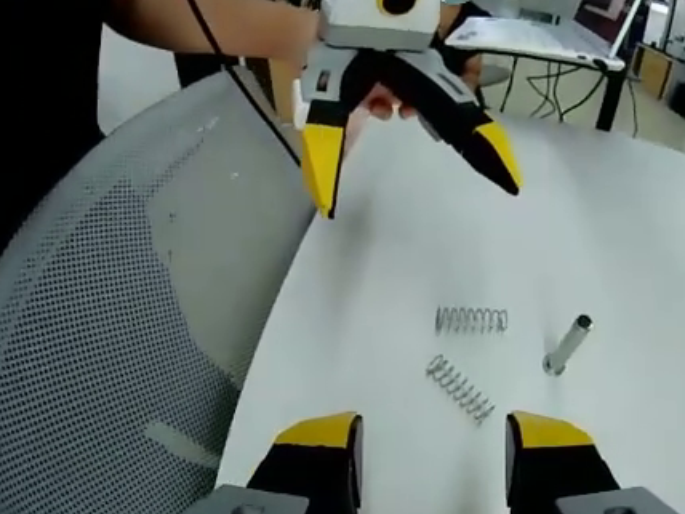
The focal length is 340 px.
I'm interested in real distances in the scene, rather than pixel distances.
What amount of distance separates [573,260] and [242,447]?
12.32 inches

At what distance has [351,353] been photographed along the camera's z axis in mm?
232

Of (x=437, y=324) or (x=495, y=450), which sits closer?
(x=495, y=450)

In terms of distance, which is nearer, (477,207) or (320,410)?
(320,410)

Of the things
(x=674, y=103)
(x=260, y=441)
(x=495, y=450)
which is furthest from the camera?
(x=674, y=103)

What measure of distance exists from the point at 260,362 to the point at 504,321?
0.185 meters

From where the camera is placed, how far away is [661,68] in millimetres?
2486

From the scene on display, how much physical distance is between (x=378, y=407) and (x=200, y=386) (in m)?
0.134

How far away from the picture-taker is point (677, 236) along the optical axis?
0.835ft

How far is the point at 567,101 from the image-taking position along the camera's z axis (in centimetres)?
220.5

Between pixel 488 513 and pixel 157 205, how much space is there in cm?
29.6

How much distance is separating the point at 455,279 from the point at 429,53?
178mm

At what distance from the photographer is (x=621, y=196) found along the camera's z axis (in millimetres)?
316

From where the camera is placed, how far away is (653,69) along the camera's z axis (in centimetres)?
263.3

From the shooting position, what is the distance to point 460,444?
17.3 centimetres

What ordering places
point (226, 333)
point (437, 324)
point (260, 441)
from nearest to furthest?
1. point (260, 441)
2. point (437, 324)
3. point (226, 333)

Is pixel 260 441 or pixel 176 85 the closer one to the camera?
pixel 260 441

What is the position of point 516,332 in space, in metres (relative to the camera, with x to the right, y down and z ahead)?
(0.125, 0.056, 0.220)

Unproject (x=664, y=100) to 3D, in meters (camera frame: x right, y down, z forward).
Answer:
(4.222, -2.328, 2.682)

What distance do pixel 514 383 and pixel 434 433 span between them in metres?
0.065

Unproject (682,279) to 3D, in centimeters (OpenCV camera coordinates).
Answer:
(33.9, 2.0, 21.4)

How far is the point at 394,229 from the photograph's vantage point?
31.7 centimetres

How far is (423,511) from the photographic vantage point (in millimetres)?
149
